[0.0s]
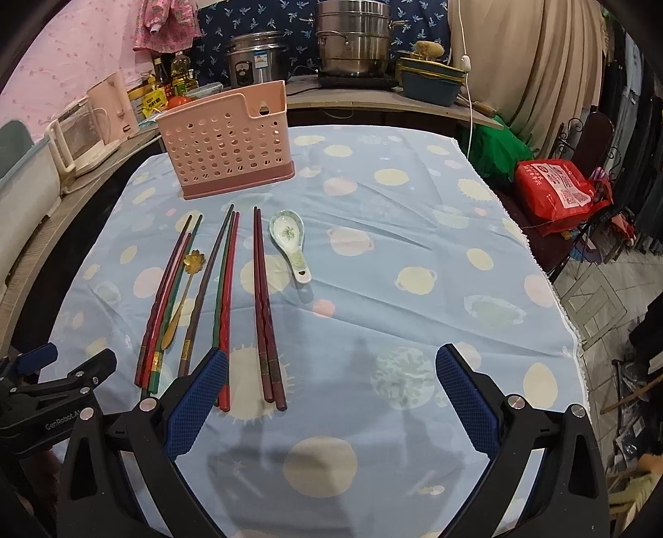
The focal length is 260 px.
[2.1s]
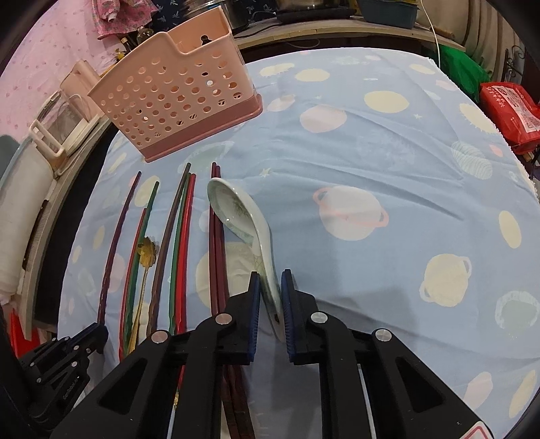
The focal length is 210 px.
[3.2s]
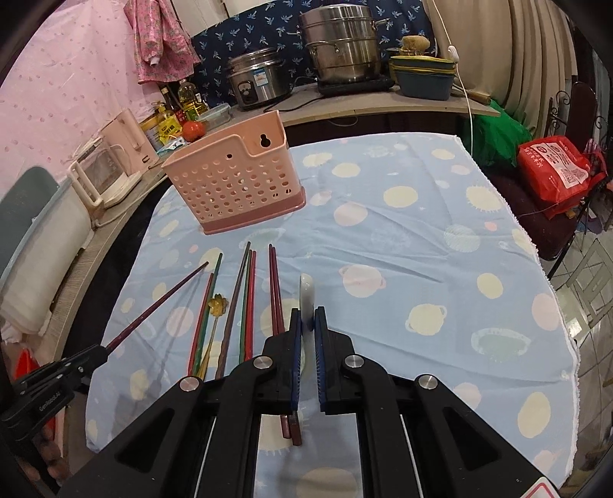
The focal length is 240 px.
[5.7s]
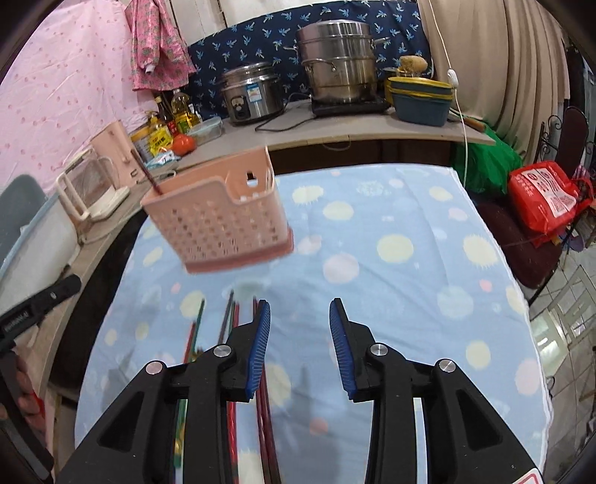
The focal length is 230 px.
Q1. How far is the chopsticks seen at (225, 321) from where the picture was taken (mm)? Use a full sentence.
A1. The camera sees the chopsticks seen at (225, 321) at a depth of 273 millimeters.

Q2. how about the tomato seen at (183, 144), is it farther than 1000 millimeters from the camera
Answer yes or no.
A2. No.

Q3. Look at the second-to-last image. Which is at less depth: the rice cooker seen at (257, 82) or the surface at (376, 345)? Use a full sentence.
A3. Between the rice cooker seen at (257, 82) and the surface at (376, 345), the lens is nearest to the surface at (376, 345).

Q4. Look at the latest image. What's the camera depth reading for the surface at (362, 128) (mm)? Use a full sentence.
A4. Measured from the camera, the surface at (362, 128) is 584 millimeters away.

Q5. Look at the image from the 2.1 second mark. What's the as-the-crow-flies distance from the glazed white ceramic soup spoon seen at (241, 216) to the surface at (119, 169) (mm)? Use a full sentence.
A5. The real-world distance between the glazed white ceramic soup spoon seen at (241, 216) and the surface at (119, 169) is approximately 305 millimeters.

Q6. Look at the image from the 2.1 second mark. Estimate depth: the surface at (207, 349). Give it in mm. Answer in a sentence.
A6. The distance between the camera and the surface at (207, 349) comes out to 57 millimeters.

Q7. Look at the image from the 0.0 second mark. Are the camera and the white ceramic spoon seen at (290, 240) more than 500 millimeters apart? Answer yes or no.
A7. No.

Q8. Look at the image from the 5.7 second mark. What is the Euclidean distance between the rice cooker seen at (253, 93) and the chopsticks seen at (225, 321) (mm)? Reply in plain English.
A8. Straight-line distance, the rice cooker seen at (253, 93) to the chopsticks seen at (225, 321): 838 millimeters.

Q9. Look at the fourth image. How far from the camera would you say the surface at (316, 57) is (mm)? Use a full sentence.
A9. From where the picture was taken, the surface at (316, 57) is about 565 millimeters away.

